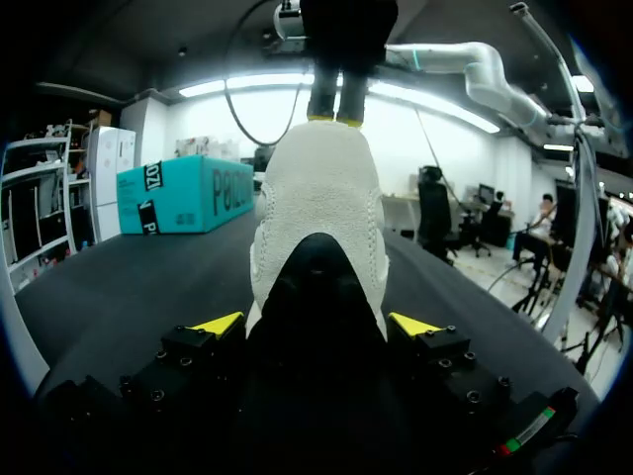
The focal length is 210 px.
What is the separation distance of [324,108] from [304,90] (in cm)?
344.6

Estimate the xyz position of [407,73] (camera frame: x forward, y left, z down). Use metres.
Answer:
(2.245, -1.428, -2.661)

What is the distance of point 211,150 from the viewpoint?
109.23 inches

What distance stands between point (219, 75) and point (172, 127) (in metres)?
1.446

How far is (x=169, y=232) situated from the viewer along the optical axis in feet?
1.203

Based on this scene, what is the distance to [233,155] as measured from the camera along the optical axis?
2.682 meters

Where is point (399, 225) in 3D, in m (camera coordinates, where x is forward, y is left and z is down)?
(3.459, -1.433, -0.311)

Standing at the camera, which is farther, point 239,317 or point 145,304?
point 145,304

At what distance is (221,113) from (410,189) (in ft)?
11.290

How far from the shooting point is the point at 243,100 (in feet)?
8.763

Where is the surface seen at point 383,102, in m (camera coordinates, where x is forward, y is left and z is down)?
(2.799, -1.105, -2.351)

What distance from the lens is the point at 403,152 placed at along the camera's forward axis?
3.038 meters

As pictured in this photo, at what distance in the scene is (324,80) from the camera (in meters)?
0.131

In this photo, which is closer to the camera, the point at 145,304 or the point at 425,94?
the point at 145,304

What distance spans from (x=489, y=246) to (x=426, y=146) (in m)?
2.215

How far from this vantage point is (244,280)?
0.658 ft

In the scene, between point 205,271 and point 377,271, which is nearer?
point 377,271

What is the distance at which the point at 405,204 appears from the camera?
3204mm

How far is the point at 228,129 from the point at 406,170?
3004 mm

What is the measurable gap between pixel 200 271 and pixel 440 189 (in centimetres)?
203.0

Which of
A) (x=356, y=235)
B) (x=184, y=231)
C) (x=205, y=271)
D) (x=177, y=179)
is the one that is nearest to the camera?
(x=356, y=235)

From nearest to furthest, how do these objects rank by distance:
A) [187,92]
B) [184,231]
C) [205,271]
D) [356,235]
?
[356,235] → [205,271] → [184,231] → [187,92]

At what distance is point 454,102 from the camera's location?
2355mm
